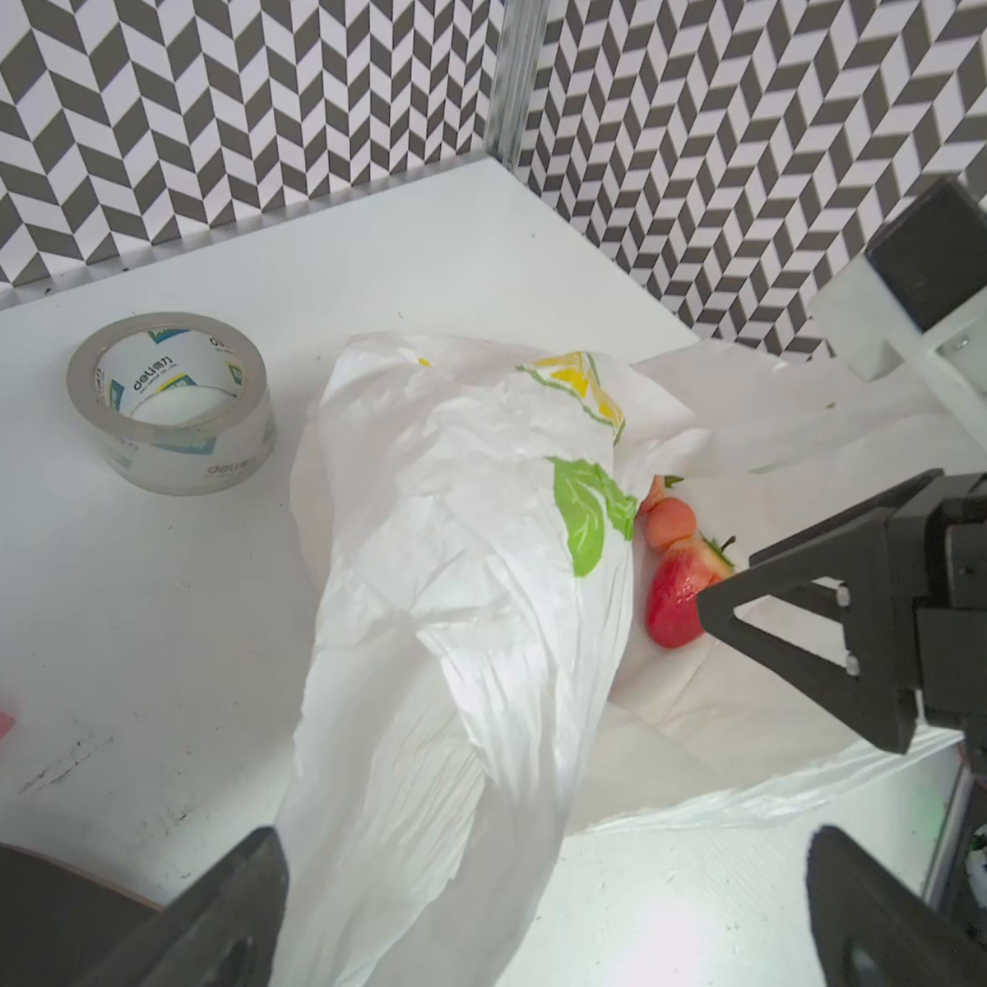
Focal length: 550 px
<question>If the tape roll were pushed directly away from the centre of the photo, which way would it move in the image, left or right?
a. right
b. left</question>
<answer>b. left</answer>
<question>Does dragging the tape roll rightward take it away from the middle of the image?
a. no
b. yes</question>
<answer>a. no</answer>
